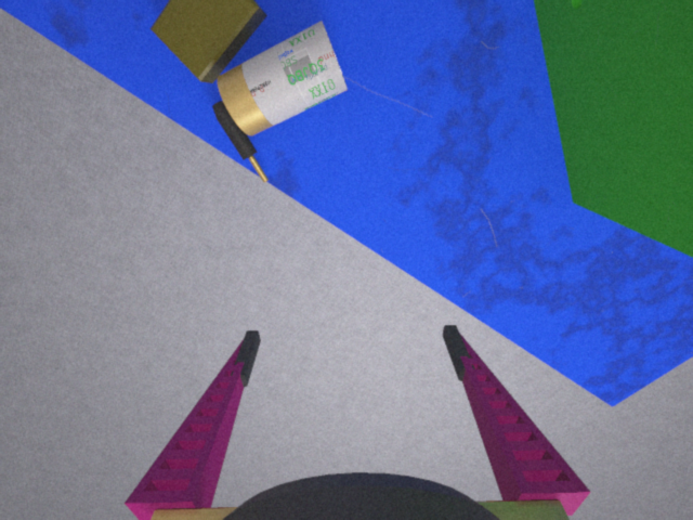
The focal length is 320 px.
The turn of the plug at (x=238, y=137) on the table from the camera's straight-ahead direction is 30 deg.
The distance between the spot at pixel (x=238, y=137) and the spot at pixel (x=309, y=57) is 0.06 meters.
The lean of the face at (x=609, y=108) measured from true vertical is 0 deg.
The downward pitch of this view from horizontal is 64 deg.
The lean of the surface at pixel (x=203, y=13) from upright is 90 deg.
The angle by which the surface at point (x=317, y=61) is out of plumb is 89 deg.
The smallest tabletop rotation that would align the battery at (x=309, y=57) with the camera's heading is 65 deg.
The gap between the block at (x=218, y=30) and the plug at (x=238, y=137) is 0.01 meters.
